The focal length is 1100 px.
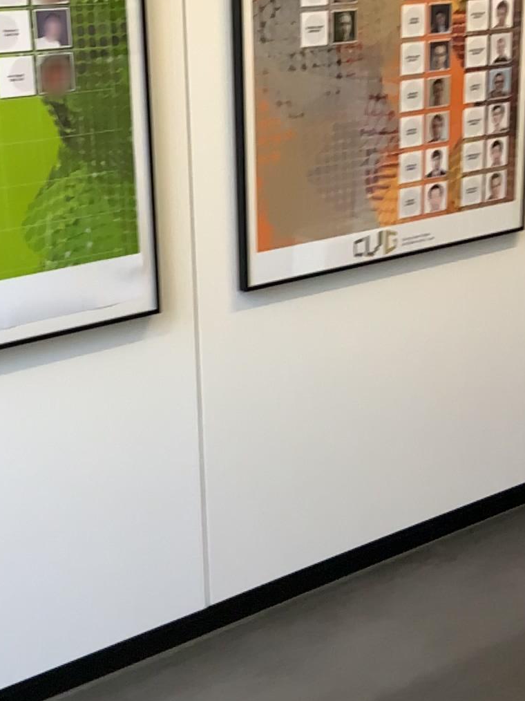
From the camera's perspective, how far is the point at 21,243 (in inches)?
84.7

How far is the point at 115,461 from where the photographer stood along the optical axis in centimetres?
247

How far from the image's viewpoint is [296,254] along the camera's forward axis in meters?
2.60

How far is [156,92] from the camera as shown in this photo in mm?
2265

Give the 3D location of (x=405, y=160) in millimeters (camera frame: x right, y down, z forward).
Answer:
(351, -467, 2715)

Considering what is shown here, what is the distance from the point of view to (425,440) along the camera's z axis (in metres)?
3.07

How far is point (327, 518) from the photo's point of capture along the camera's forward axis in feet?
9.60

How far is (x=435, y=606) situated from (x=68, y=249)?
4.36 ft

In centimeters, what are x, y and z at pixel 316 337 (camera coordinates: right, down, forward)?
(13, -3, 273)

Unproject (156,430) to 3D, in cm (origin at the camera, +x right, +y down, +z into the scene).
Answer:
(-24, 18, 251)

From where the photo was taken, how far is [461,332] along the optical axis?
304cm

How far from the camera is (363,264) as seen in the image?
2753 millimetres

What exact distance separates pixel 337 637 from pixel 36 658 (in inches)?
28.0

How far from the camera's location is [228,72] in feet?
7.74
